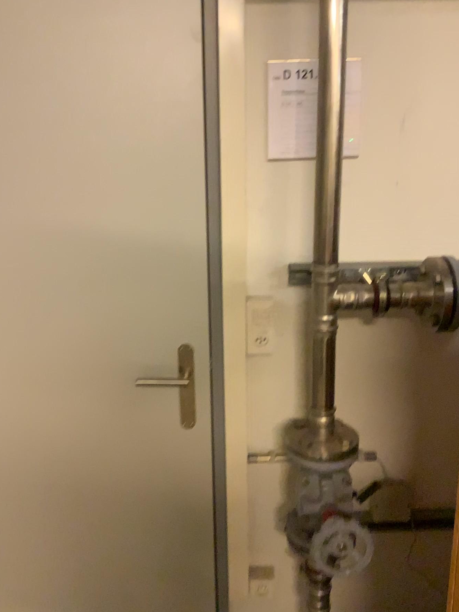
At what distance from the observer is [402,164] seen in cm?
131

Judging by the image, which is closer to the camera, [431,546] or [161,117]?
[161,117]

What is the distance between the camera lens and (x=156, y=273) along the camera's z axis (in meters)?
1.36

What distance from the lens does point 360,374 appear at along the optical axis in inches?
57.2

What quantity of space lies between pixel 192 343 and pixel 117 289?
9.2 inches

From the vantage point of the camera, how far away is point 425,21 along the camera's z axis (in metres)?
1.23

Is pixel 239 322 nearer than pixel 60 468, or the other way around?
pixel 239 322

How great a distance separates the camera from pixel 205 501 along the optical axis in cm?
153

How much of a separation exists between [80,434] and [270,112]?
95cm

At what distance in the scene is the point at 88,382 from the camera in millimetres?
1432

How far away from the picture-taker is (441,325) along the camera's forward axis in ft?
3.77

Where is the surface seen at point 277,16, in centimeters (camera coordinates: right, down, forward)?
(11, -64, 123)

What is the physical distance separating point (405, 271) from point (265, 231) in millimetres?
345

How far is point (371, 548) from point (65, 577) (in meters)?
0.87

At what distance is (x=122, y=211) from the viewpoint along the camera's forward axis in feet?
4.33

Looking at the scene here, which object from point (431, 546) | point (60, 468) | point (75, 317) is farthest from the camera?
point (431, 546)

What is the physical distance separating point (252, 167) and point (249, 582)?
1.17m

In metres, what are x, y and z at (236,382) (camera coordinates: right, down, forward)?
(0.02, 0.20, 1.44)

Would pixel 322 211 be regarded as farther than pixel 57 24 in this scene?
No

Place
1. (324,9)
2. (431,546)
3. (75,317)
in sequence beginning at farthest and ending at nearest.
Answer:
(431,546) > (75,317) > (324,9)

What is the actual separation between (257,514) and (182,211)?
0.87m

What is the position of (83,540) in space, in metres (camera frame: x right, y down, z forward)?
(-0.41, 0.66, 1.56)

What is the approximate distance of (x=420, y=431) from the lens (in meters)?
1.50
